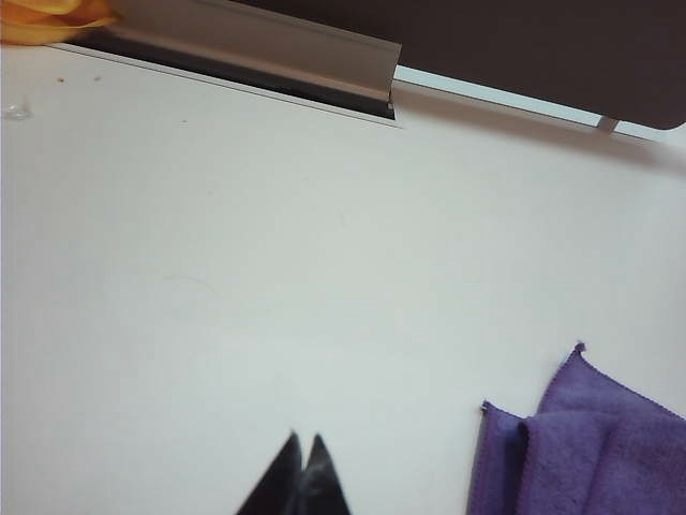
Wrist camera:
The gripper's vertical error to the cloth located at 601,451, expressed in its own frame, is 12.0 centimeters down.
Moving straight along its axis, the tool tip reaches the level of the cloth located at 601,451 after 10.2 centimeters.
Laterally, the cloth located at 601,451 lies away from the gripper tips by 13.1 centimeters to the right.
